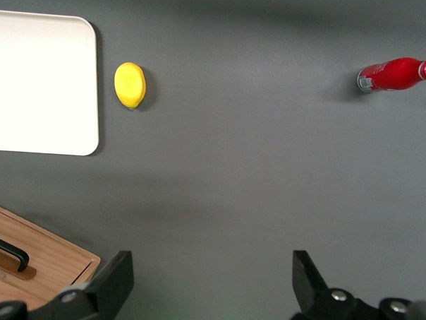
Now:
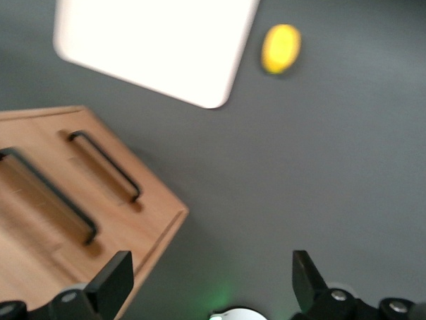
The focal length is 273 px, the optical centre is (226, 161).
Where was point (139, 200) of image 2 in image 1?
[31, 265]
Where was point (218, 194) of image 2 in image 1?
[124, 234]
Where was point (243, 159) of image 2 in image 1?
[135, 193]
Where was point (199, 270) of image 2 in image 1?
[133, 316]
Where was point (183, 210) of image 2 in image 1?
[93, 261]
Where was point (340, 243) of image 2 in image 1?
[252, 244]
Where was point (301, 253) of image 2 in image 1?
on the gripper
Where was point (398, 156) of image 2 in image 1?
[270, 150]
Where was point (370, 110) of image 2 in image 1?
[231, 116]
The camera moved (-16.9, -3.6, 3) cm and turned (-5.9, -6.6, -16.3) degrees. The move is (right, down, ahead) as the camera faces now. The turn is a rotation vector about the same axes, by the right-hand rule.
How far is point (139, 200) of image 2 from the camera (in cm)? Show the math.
Match in image 1: (31, 265)
Lens distortion: small
Without the rotation = (31, 265) rotated by (5.9, 6.6, 16.3) degrees = (63, 180)
Shift in x = 63 - 139 = -76 px
Pixels from centre = 63 - 226 = -163 px
Depth = (focal length · move right - pixels from centre · move ahead) / shift = (273 · (-16.9) - (-163) · 3) / (-76) = (-4613.7 - (-489)) / (-76) = -4124.7 / (-76) = 54.3 cm
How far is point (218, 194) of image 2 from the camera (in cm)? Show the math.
Match in image 1: (124, 234)
Lens distortion: small
Without the rotation = (124, 234) rotated by (5.9, 6.6, 16.3) degrees = (148, 177)
Shift in x = 148 - 218 = -70 px
Pixels from centre = 148 - 226 = -78 px
Depth = (focal length · move right - pixels from centre · move ahead) / shift = (273 · (-16.9) - (-78) · 3) / (-70) = (-4613.7 - (-234)) / (-70) = -4379.7 / (-70) = 62.6 cm
